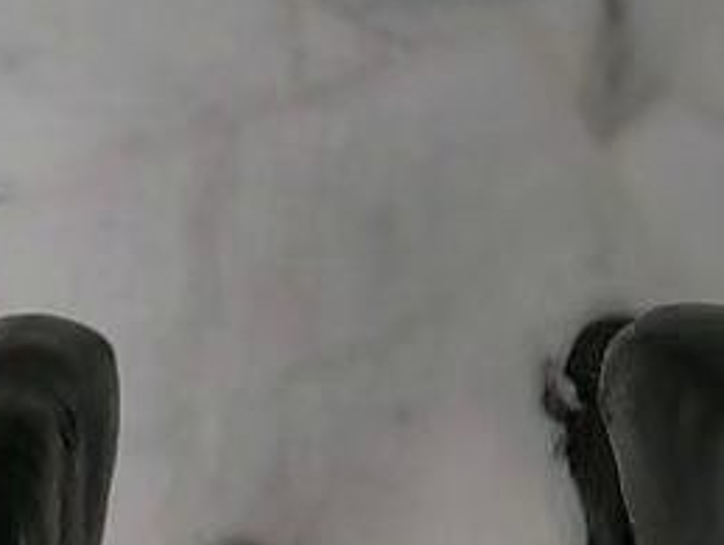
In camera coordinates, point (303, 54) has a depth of 653 millimetres.
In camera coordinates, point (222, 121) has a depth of 646 millimetres.
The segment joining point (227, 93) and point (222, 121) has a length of 16 millimetres.
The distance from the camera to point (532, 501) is 666 millimetres.
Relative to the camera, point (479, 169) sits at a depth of 667 millimetres.
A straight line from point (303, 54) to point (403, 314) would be 159 millimetres long.
